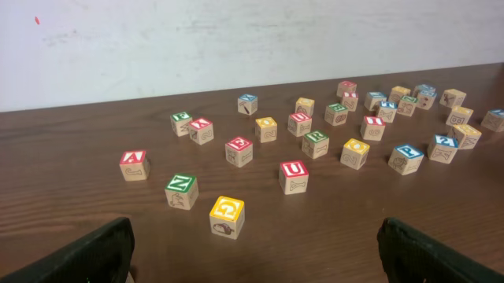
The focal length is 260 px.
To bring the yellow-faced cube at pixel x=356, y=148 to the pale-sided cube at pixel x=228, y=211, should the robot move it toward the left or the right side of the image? left
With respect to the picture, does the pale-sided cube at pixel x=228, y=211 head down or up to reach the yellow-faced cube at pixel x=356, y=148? up
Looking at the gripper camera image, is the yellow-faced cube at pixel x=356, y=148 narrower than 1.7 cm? no
